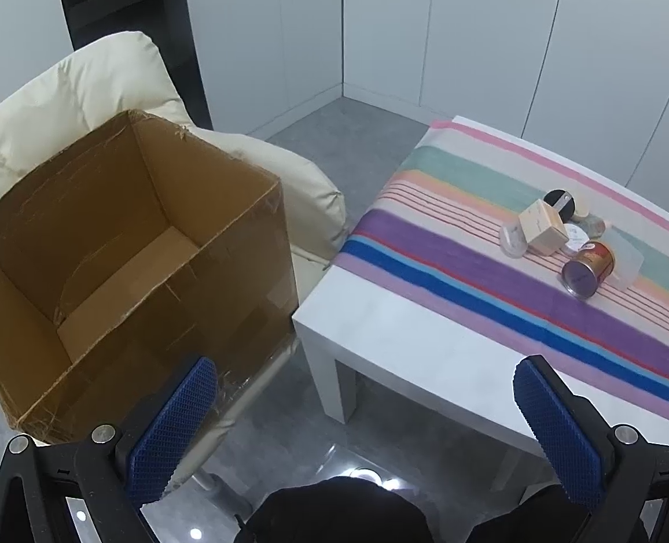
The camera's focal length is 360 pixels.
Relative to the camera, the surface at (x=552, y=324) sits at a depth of 0.361 meters.
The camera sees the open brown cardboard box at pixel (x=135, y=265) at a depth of 0.486 meters.
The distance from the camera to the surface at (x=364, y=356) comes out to 0.359 meters.
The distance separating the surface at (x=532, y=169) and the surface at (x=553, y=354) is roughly 0.353 meters.
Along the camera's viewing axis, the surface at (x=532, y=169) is 0.536 meters out.
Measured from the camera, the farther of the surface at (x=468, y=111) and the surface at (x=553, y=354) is the surface at (x=468, y=111).
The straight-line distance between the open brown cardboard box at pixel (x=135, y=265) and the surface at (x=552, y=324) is 0.582 meters.
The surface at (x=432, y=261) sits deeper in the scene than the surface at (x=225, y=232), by 0.191 meters.
